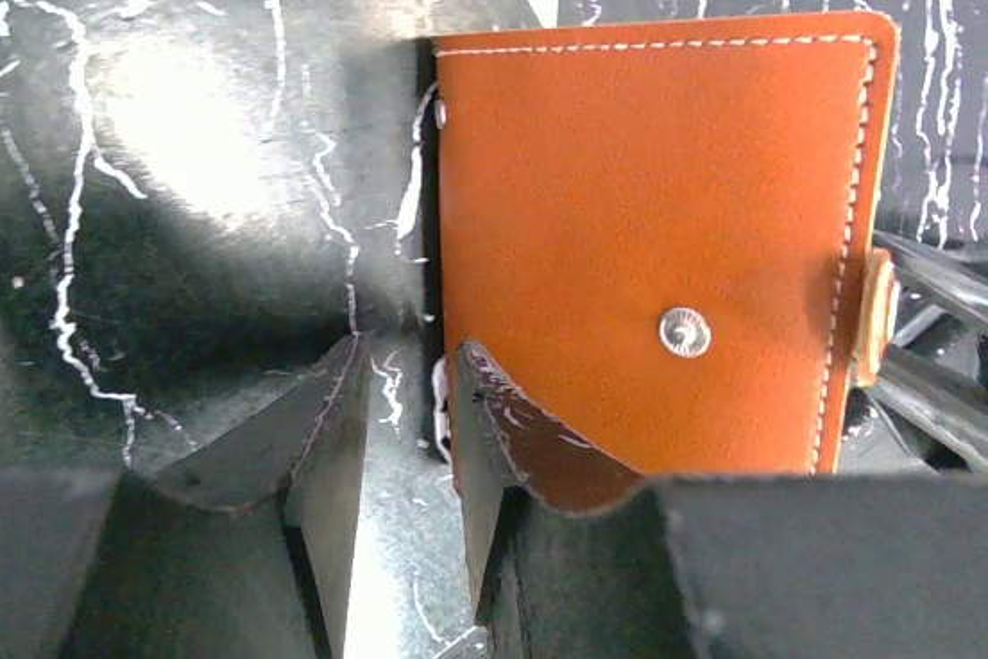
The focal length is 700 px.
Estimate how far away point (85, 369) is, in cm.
12.5
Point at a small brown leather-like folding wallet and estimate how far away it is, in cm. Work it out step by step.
Location: (659, 185)
Endpoints: (442, 246), (868, 242)
Apparent size = sqrt((868 - 442)^2 + (246 - 242)^2) = 426 px
Actual size ≈ 7.8 cm
Distance from the camera = focal length * actual size / apparent size = 700 * 7.8 / 426 = 12.8 cm
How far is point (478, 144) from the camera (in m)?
0.139
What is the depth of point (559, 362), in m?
0.140
